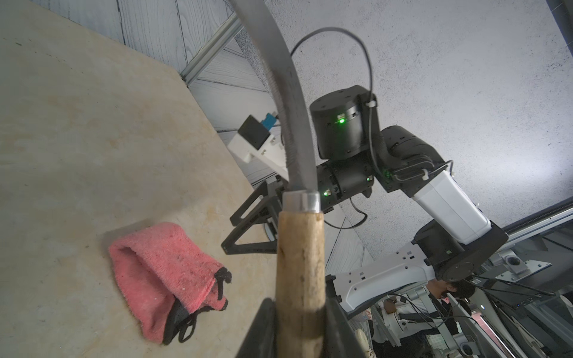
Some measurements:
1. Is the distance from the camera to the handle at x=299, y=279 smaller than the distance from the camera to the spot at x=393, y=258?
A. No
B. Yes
B
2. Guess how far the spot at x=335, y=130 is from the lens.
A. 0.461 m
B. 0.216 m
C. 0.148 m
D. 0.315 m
B
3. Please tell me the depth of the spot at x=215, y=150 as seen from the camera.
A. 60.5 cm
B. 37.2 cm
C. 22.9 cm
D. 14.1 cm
A
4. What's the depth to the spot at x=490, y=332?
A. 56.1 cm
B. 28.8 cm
A
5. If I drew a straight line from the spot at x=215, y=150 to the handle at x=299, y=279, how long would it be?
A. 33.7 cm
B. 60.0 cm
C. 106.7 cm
B
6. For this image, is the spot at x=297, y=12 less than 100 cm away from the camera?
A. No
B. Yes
B
